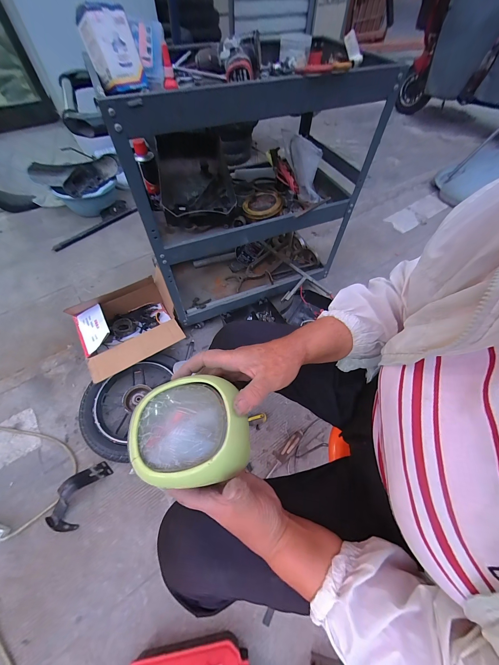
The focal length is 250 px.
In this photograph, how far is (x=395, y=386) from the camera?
0.844 feet

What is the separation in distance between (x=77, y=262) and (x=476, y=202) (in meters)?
1.536

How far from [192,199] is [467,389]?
2.781ft

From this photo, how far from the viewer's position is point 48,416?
0.866m

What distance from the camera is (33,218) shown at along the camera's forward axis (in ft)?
4.672

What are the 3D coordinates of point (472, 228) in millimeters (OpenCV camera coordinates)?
(191, -89, 212)

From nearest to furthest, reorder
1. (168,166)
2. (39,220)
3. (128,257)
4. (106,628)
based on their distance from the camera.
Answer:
(106,628)
(168,166)
(128,257)
(39,220)

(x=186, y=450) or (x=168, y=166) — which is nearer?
(x=186, y=450)

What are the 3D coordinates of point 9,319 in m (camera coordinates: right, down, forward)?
(-1.065, -0.058, 1.097)

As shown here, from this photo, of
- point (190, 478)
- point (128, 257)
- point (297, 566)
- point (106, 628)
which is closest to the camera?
point (190, 478)

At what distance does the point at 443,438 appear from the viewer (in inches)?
8.27

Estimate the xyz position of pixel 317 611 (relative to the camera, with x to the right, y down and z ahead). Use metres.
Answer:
(0.066, 0.270, 0.240)

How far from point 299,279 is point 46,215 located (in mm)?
1515

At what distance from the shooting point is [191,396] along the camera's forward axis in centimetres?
26.4

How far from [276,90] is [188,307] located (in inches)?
28.46

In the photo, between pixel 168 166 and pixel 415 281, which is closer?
pixel 415 281

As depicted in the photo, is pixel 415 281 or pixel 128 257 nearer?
pixel 415 281

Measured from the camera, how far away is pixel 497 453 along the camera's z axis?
0.179 m

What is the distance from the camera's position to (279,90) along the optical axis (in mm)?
488

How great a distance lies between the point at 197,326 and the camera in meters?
1.038

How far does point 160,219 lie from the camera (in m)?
0.828

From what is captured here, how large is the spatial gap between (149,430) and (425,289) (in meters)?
0.318

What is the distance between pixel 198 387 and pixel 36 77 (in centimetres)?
247.5
